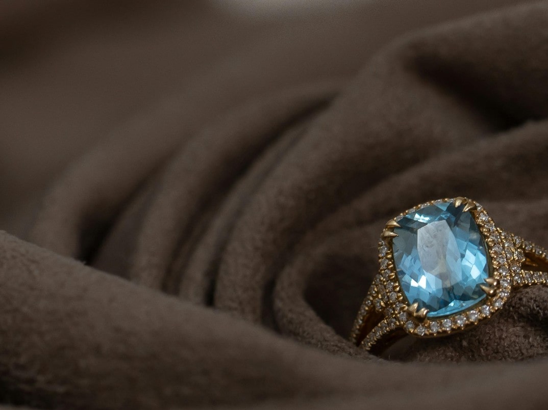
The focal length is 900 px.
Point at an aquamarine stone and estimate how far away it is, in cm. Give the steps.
Pixel: (441, 258)
Edges: (428, 206), (454, 313)
Size in the image = sqrt((454 - 428)^2 + (313 - 206)^2) = 110 px
Physical size: about 1.0 cm
Distance from the camera = focal length * physical size / size in the image = 900 * 1.0 / 110 = 8.2 cm
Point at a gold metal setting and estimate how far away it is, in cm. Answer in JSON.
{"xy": [501, 284], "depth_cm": 8.2}
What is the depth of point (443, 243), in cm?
8.4
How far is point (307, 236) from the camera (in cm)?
9.9
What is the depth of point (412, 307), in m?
0.083
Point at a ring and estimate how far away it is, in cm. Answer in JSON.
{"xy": [450, 273], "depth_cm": 8.3}
